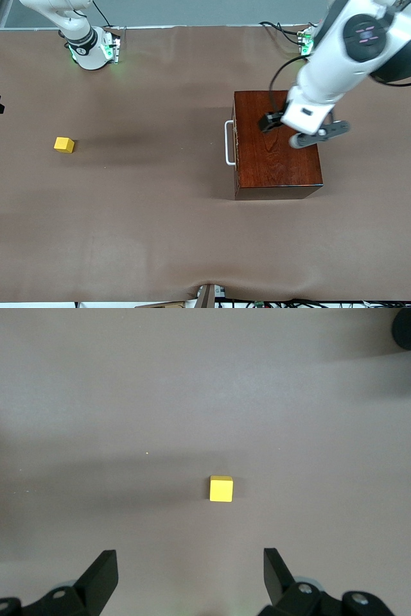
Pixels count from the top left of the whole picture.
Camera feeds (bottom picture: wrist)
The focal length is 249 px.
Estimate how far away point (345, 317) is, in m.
0.522
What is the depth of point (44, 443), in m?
0.581
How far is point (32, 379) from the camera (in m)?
0.554
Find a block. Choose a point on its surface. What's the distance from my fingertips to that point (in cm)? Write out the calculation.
Where the fingertips would meet: at (190, 553), depth ≈ 16.4 cm
Block: at (221, 489), depth ≈ 54.8 cm
Forward = object depth − fingertip depth = 54.8 − 16.4 = 38.4 cm
Right of the fingertips ≈ 4.2 cm
Down from the fingertips ≈ -0.2 cm
Total distance = √(forward² + right² + down²) = √(38.4² + 4.2² + (-0.2)²) = 38.6 cm
